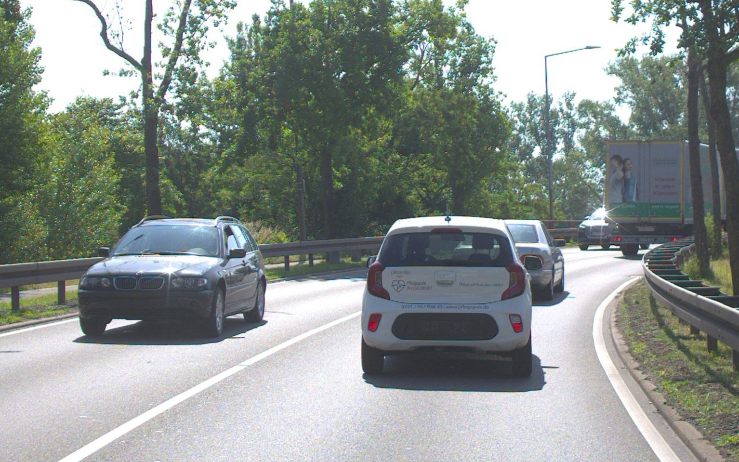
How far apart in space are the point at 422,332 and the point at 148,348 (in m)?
4.82

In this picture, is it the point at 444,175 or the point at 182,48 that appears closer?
the point at 182,48

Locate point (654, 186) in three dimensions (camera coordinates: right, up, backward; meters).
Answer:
(8.99, 1.40, -51.96)

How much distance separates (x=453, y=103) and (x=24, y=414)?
49.3m

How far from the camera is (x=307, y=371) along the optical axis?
1587 cm

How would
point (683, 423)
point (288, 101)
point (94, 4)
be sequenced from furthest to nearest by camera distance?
point (288, 101), point (94, 4), point (683, 423)

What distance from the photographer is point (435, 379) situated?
14999 mm

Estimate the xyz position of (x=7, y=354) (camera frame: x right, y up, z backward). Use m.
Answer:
(-3.80, -1.29, -17.33)

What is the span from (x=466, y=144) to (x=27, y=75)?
2775cm

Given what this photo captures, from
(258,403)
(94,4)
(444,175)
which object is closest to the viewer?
(258,403)

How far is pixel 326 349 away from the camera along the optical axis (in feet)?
60.3

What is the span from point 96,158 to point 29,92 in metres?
8.25

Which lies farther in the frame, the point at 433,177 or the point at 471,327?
the point at 433,177

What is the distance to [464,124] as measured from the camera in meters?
59.5

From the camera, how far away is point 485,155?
199ft

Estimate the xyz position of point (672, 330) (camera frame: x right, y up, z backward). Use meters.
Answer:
(3.46, -1.13, -18.82)

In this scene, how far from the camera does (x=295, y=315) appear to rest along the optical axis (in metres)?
23.7

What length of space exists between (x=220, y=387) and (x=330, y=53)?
28870 millimetres

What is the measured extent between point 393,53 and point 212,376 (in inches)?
1200

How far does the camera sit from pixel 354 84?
44.7 meters

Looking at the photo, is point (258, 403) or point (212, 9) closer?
point (258, 403)

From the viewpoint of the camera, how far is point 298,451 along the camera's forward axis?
10.4 meters

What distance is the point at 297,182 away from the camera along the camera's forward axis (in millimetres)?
57023
